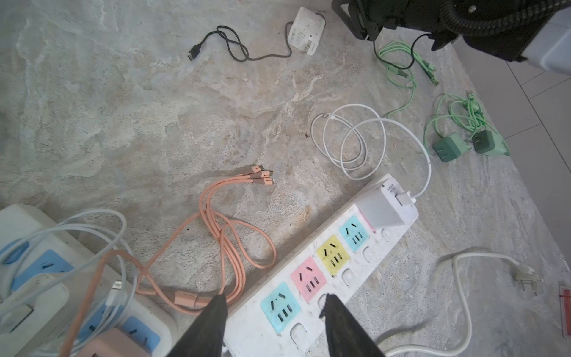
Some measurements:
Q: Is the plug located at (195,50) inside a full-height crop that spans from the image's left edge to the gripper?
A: yes
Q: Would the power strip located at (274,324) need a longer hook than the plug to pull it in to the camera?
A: no
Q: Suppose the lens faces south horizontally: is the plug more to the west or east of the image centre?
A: east
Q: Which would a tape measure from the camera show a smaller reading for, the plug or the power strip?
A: the power strip
